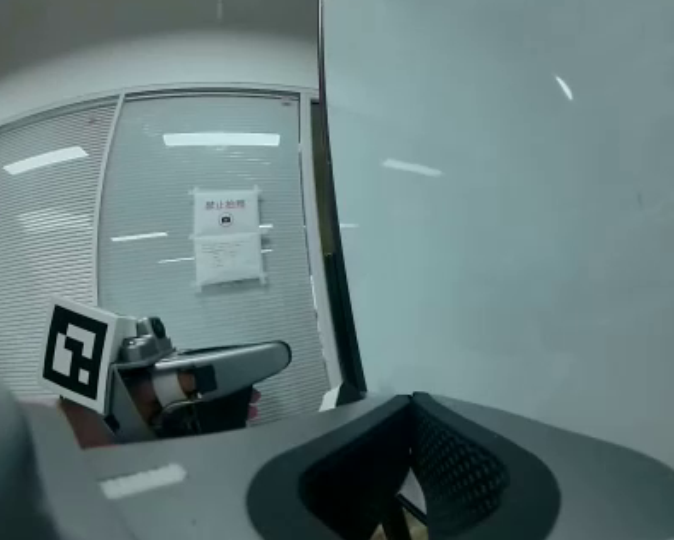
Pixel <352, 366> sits 31.0 centimetres from the camera.
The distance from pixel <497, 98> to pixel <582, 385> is 15.2 centimetres.
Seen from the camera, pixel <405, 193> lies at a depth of 18.9 centimetres.
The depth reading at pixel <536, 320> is 9.7 centimetres.
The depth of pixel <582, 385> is 7.4 centimetres.
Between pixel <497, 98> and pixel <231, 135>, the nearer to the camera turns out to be pixel <497, 98>.
